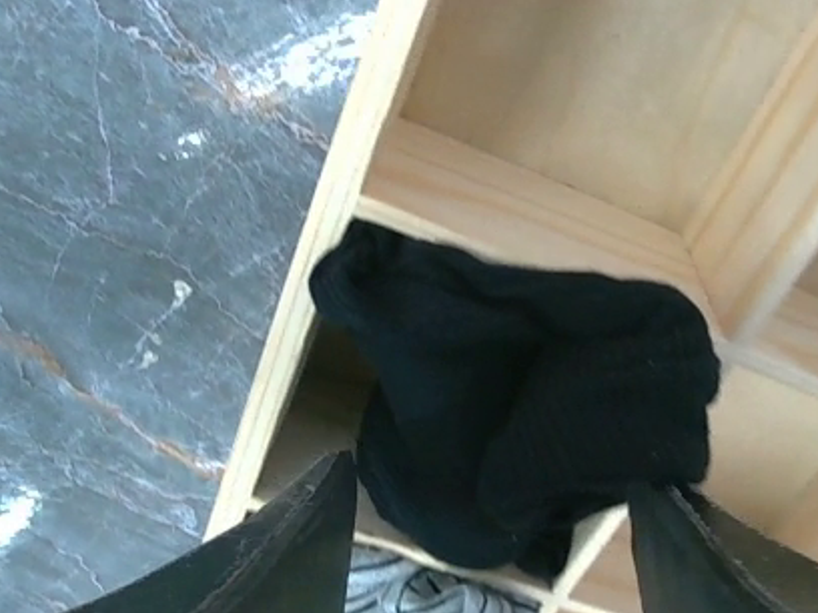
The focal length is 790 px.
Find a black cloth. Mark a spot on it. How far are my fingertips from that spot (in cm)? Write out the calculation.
Where the fingertips would meet: at (493, 472), depth ≈ 14.9 cm
Black cloth: at (536, 391), depth ≈ 13.8 cm
Forward = object depth - fingertip depth = 13.8 - 14.9 = -1.1 cm
Right of the fingertips ≈ 0.8 cm
Down from the fingertips ≈ -1.6 cm
Total distance = sqrt(forward^2 + right^2 + down^2) = sqrt((-1.1)^2 + 0.8^2 + (-1.6)^2) = 2.1 cm
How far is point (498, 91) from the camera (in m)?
0.171
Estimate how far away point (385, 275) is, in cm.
13.7
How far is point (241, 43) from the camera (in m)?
0.168
